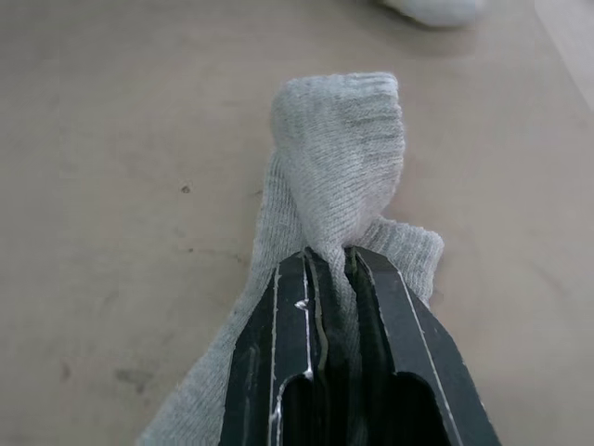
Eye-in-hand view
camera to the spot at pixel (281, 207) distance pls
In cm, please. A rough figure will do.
10 centimetres.
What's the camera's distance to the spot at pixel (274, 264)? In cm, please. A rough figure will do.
10 centimetres.
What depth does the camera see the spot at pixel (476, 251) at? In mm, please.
103 millimetres.
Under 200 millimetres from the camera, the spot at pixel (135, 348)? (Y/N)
Y.
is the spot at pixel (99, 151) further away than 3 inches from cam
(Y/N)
Y.
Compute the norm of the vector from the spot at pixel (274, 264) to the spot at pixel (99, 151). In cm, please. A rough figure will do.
6 centimetres.
